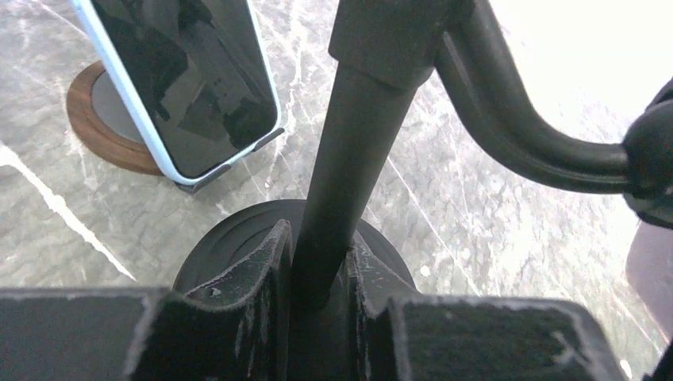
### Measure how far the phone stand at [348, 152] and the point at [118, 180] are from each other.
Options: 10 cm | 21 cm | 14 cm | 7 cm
14 cm

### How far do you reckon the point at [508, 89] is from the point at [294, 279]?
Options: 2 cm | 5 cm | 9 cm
9 cm

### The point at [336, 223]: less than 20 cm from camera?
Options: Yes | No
Yes

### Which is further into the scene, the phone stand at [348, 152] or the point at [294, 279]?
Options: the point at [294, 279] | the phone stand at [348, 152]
the point at [294, 279]

